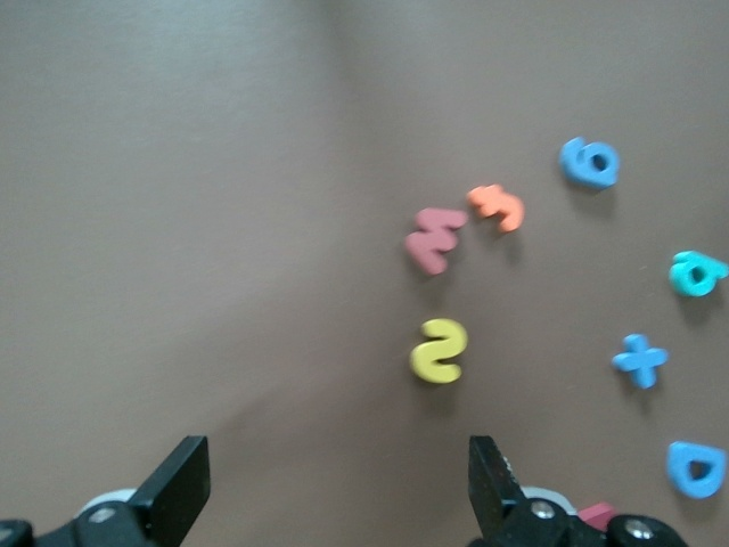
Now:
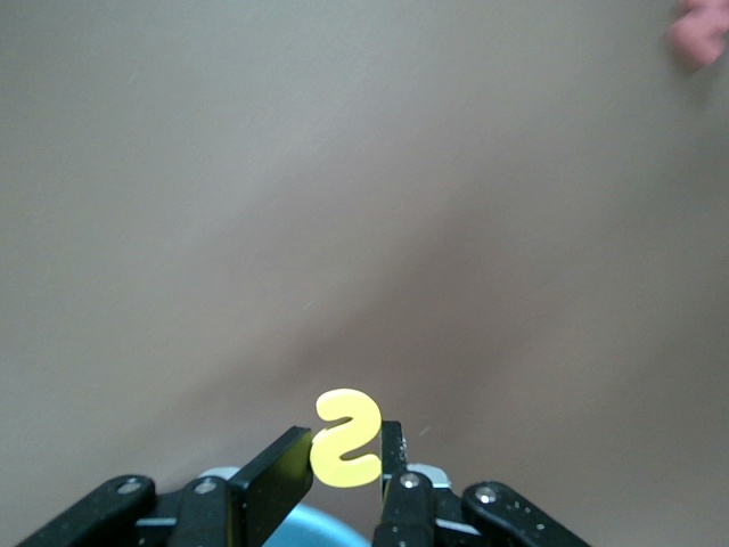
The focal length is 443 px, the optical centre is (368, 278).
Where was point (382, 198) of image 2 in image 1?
[105, 357]
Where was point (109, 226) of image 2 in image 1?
out of view
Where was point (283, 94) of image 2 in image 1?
[15, 241]
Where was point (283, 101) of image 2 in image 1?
[13, 248]
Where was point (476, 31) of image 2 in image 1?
[227, 212]
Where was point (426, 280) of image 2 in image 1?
[141, 450]
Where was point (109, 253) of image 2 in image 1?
out of view
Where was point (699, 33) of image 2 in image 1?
[429, 246]
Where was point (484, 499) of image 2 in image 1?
on the gripper
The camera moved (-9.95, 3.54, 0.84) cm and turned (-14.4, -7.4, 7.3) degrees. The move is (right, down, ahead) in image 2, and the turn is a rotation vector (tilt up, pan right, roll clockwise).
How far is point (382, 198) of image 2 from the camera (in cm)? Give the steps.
Match in image 1: (105, 357)
Lens distortion: small
Without the rotation = (105, 357) rotated by (14.4, 7.4, -7.3) degrees = (186, 270)
Shift in x = 186 - 382 = -196 px
Pixels from centre = 186 - 368 = -182 px
Depth = (focal length * move right - pixels from centre * move ahead) / shift = (443 * (-9.95) - (-182) * 0.84) / (-196) = (-4407.85 - (-152.88)) / (-196) = -4254.97 / (-196) = 21.7 cm
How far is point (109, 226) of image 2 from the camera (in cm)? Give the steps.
Match in image 1: out of view, so can't triangulate
Estimated depth ≈ 20.6 cm
